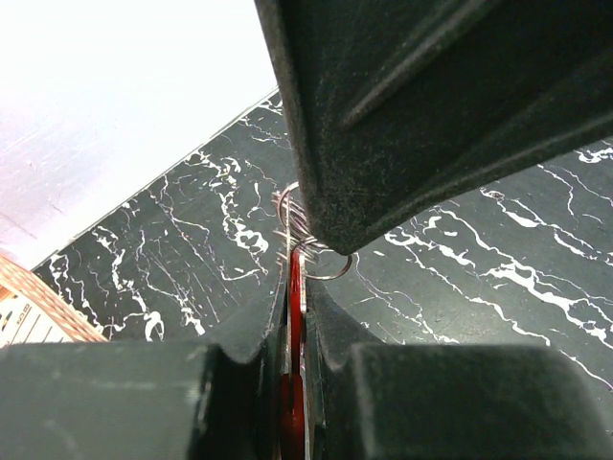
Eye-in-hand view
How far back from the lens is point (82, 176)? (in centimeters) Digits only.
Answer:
46.4
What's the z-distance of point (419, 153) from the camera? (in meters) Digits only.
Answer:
0.064
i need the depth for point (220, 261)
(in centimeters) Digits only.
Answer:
39.6
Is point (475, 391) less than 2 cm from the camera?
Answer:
no
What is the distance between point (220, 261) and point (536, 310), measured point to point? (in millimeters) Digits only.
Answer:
292
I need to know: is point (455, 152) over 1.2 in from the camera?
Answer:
yes
